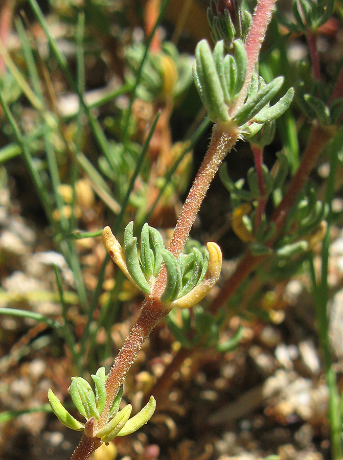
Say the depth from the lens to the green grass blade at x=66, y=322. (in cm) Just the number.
10.0
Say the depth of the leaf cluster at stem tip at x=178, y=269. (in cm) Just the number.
7.5
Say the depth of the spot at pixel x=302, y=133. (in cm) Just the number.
13.3
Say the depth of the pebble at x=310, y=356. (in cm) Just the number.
12.1
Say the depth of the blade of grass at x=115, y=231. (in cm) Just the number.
9.9
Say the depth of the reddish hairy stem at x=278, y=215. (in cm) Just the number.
9.8
